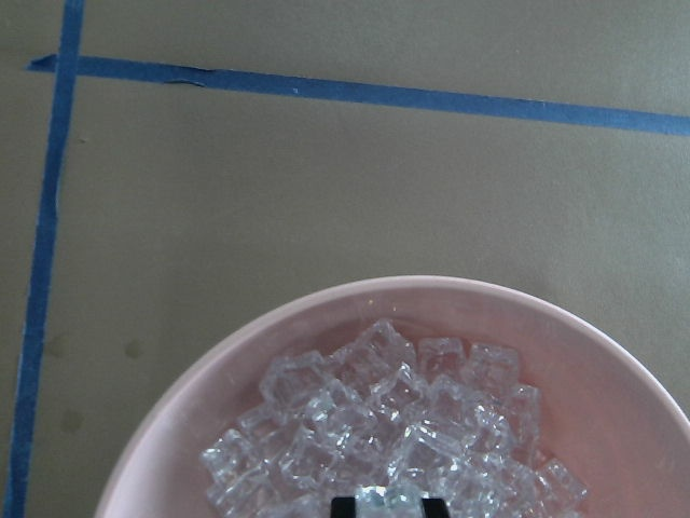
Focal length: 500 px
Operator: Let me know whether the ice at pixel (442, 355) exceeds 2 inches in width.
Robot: no
